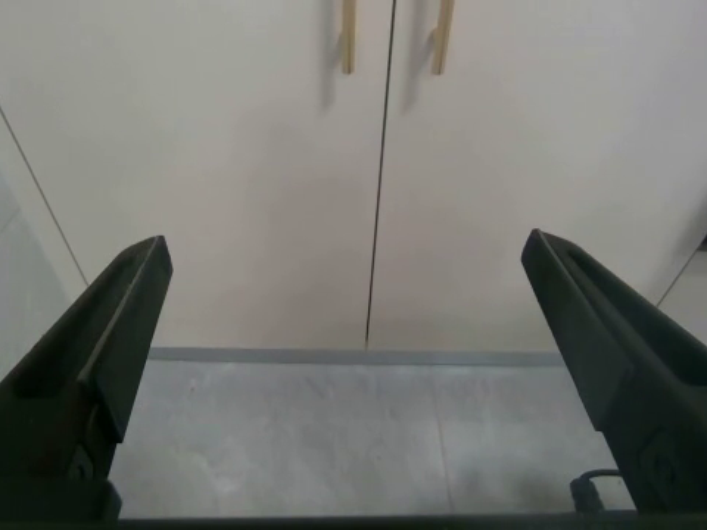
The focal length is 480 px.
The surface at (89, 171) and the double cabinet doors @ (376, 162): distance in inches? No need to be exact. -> 11 inches
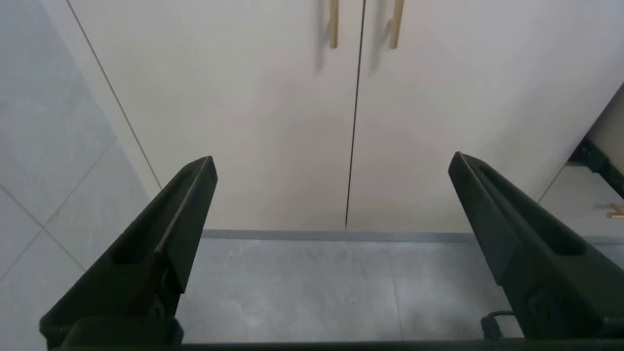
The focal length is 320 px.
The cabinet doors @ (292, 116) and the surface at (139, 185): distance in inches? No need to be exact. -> 13 inches
